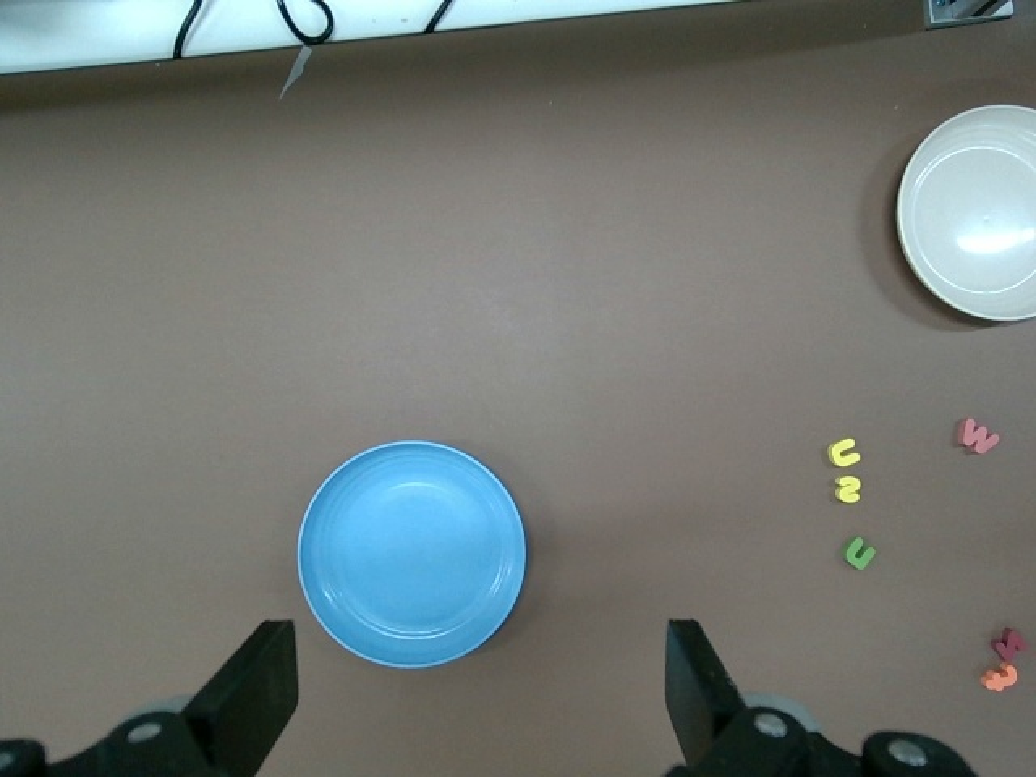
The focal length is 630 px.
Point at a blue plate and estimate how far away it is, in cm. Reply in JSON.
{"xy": [413, 556], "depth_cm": 56.3}
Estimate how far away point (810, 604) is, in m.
0.58
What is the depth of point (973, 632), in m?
0.58
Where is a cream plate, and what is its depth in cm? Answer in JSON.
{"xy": [972, 212], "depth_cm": 58.1}
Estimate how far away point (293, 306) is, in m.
0.57
